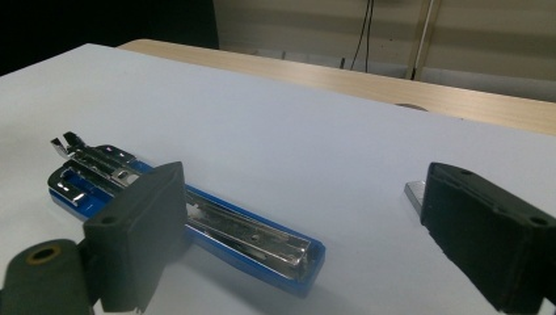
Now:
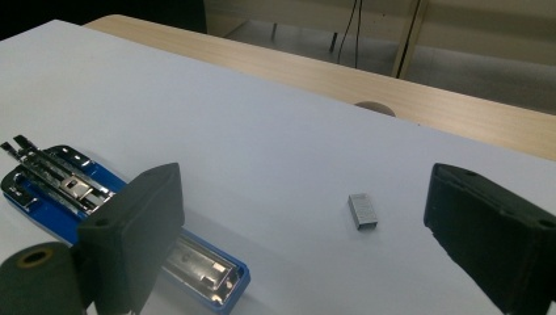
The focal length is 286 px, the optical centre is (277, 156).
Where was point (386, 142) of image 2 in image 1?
[431, 135]
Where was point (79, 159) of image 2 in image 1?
[123, 156]
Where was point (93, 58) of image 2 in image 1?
[126, 73]
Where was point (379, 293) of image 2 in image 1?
[457, 278]
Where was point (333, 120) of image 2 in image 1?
[373, 117]
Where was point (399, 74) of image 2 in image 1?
hidden
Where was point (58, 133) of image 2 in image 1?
[97, 137]
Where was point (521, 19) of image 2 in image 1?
[527, 38]
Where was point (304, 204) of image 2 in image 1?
[358, 194]
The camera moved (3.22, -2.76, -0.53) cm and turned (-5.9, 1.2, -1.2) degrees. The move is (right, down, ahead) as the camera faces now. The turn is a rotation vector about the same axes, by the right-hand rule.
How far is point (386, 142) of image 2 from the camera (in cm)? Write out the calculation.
Same point in image 1: (431, 135)
Lens distortion: small
With the camera's turn undone = (431, 135) rotated by (5.9, -1.2, 1.2) degrees = (426, 109)
Disparity in x = 426 - 386 = 40 px
Pixels from centre = 426 - 277 = 149 px
Depth = (focal length * move right - pixels from centre * move ahead) / disparity = (286 * 3.22 - 149 * (-0.53)) / 40 = (920.92 - (-78.97)) / 40 = 999.89 / 40 = 25.0 cm
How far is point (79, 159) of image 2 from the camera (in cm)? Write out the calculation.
Same point in image 1: (123, 156)
Lens distortion: small
With the camera's turn undone = (123, 156) rotated by (5.9, -1.2, 1.2) degrees = (115, 123)
Disparity in x = 115 - 79 = 36 px
Pixels from centre = 115 - 277 = -162 px
Depth = (focal length * move right - pixels from centre * move ahead) / disparity = (286 * 3.22 - (-162) * (-0.53)) / 36 = (920.92 - 85.86) / 36 = 835.06 / 36 = 23.2 cm
